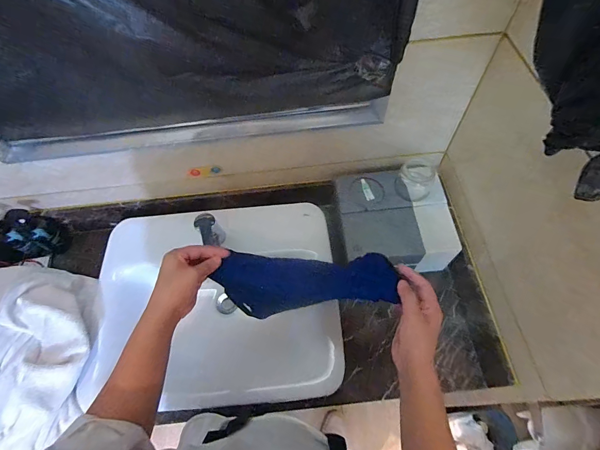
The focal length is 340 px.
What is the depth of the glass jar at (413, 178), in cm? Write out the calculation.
Opposite edges: (422, 159), (406, 200)
Real size ≈ 10.4 cm
Apparent size = √((422 − 406)² + (200 − 159)²) = 44 px
Depth = focal length × real size ÷ apparent size = 340 × 10.4 ÷ 44 = 80.4 cm
